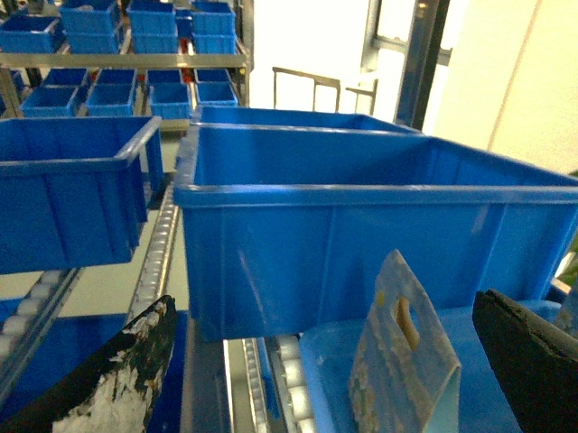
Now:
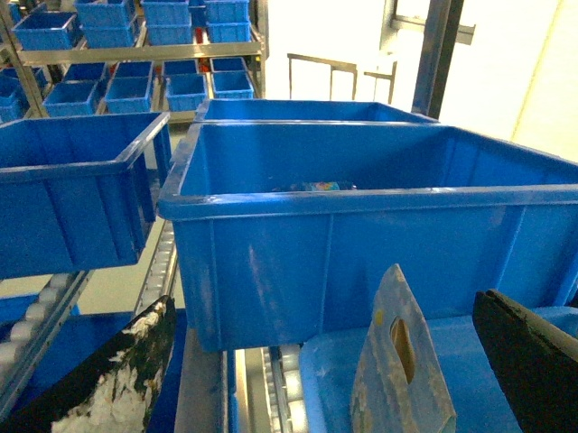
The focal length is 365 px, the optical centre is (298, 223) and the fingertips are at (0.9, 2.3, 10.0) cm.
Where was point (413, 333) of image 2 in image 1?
[415, 307]
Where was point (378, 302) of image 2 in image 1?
[379, 284]
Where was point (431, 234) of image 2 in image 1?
[421, 229]
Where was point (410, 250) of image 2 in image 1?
[402, 244]
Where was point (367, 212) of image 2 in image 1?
[365, 205]
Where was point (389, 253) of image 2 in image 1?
[384, 247]
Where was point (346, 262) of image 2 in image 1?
[345, 253]
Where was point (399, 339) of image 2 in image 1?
[400, 317]
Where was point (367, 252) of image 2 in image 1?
[363, 245]
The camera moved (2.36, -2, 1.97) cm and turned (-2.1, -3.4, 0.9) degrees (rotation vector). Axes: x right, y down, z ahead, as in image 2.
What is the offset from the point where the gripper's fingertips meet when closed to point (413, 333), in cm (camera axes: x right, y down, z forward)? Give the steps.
In image 1: (415, 307)
Lens distortion: small
With the camera's turn undone = (415, 307) rotated by (2.1, 3.4, -0.9) degrees = (440, 293)
Shift in y = 293 − 333 = -40 px
Pixels from centre = 293 − 223 = 70 px
Depth = (focal length × move down − pixels from centre × move ahead) ÷ shift = (365 × (-2) − 70 × 1.97) ÷ (-40) = (-730 − 137.9) ÷ (-40) = -867.9 ÷ (-40) = 21.7 cm
Right of the camera = (x − centre x) × depth ÷ focal length = (413 − 298) × 21.7 ÷ 365 = 6.8 cm
Down from the camera = (y − centre y) × depth ÷ focal length = (333 − 223) × 21.7 ÷ 365 = 6.5 cm
Offset = (right, down, depth) − fingertips = (6.8, 6.5, 21.7) − (0.9, 2.3, 10.0) = (5.9, 4.2, 11.7) cm
Between the fingers? no
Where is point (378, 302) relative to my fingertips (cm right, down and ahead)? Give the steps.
In image 1: (379, 284)
Lens distortion: small
With the camera's turn undone = (379, 284) rotated by (2.1, 3.4, -0.9) degrees = (402, 270)
Shift in y = 270 − 302 = -32 px
Pixels from centre = 270 − 223 = 47 px
Depth = (focal length × move down − pixels from centre × move ahead) ÷ shift = (365 × (-2) − 47 × 1.97) ÷ (-32) = (-730 − 92.59) ÷ (-32) = -822.59 ÷ (-32) = 25.7 cm
Right of the camera = (x − centre x) × depth ÷ focal length = (378 − 298) × 25.7 ÷ 365 = 5.6 cm
Down from the camera = (y − centre y) × depth ÷ focal length = (302 − 223) × 25.7 ÷ 365 = 5.6 cm
Offset = (right, down, depth) − fingertips = (5.6, 5.6, 25.7) − (0.9, 2.3, 10.0) = (4.7, 3.3, 15.7) cm
Between the fingers? no
